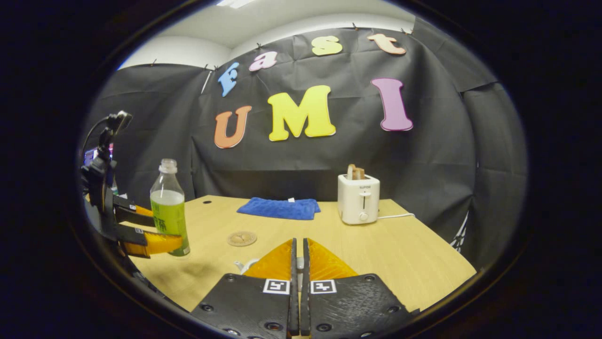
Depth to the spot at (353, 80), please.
Approximately 58.8 centimeters.
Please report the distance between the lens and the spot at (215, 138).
Close to 99.6 centimeters.
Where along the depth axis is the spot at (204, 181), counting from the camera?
Close to 107.3 centimeters.
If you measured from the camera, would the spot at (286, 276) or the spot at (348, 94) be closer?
The spot at (286, 276), it seems.
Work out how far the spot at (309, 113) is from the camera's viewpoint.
I'd say 71.7 centimeters.
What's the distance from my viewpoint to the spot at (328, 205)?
72.6 centimeters or so.
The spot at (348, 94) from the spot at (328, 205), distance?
Just about 63.2 centimeters.
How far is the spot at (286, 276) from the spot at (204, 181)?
Close to 124.3 centimeters.
